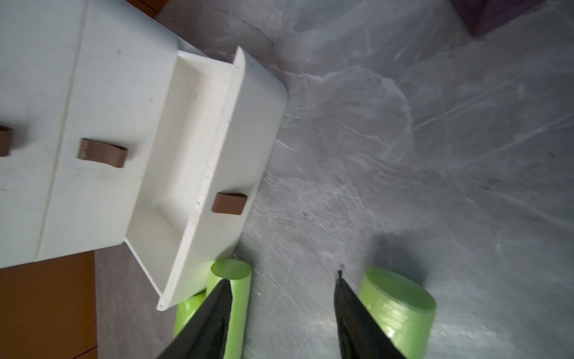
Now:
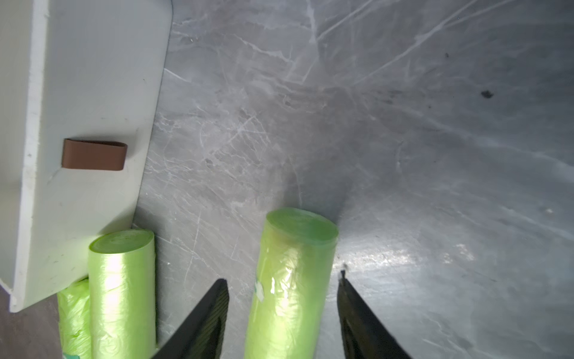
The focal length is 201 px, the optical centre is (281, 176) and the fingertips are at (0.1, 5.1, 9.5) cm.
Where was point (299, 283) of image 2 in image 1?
[401, 344]
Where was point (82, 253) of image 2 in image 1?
[204, 273]
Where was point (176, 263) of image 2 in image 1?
[266, 295]
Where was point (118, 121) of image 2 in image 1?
[244, 178]
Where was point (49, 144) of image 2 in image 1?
[210, 196]
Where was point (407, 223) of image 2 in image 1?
[511, 307]
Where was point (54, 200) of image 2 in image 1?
[202, 233]
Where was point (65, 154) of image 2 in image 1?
[215, 202]
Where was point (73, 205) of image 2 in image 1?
[209, 237]
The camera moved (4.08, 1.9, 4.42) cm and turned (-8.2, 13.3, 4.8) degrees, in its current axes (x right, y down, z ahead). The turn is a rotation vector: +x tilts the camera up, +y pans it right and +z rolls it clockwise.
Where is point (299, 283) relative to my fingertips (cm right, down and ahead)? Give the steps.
Match in image 1: (401, 344)
Lens distortion: small
With the camera's turn undone = (401, 344) rotated by (8.2, -13.3, -4.8) degrees = (347, 280)
Shift in x = 347 - 299 = 48 px
Pixels from centre = 347 - 281 = 66 px
Depth = (focal length * move right - pixels from centre * move ahead) / shift = (201 * 4.08 - 66 * 4.42) / 48 = (820.08 - 291.72) / 48 = 528.36 / 48 = 11.0 cm
Right of the camera: about 1.0 cm
Down from the camera: about 5.5 cm
Offset = (right, down, depth) - fingertips = (1.0, 5.5, 11.0) - (0.1, 5.1, 9.5) = (0.9, 0.4, 1.5) cm
Between the fingers? maybe
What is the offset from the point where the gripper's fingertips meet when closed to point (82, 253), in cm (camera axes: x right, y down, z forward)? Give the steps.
Match in image 1: (204, 273)
Lens distortion: small
With the camera's turn undone = (204, 273) rotated by (8.2, -13.3, -4.8) degrees = (159, 257)
Shift in x = 159 - 82 = 77 px
Pixels from centre = 159 - 281 = -122 px
Depth = (focal length * move right - pixels from centre * move ahead) / shift = (201 * 4.08 - (-122) * 4.42) / 77 = (820.08 - (-539.24)) / 77 = 1359.32 / 77 = 17.7 cm
Right of the camera: about -17.5 cm
Down from the camera: about 6.3 cm
Offset = (right, down, depth) - fingertips = (-17.5, 6.3, 17.7) - (0.1, 5.1, 9.5) = (-17.6, 1.2, 8.2) cm
Between the fingers? no
